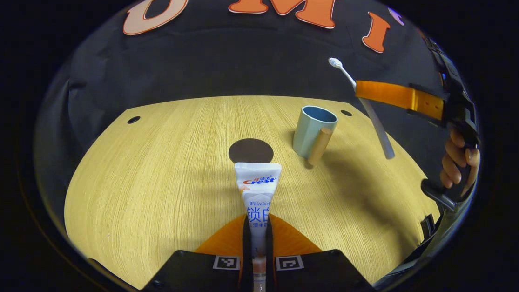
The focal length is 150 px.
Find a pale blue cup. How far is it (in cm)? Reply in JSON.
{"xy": [313, 128], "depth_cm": 24.4}
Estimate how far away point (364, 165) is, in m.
0.290
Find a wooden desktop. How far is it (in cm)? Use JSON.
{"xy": [154, 177], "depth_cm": 22.5}
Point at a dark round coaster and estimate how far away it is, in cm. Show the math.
Position in the image: (251, 150)
Opposite edges: (228, 151), (272, 150)
Apparent size = √((272 − 228)² + (151 − 150)²) = 44 px
True size ≈ 9.1 cm
Depth = focal length × true size ÷ apparent size = 150 × 9.1 ÷ 44 = 31.0 cm
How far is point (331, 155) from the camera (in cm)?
31.1
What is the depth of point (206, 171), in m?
0.253
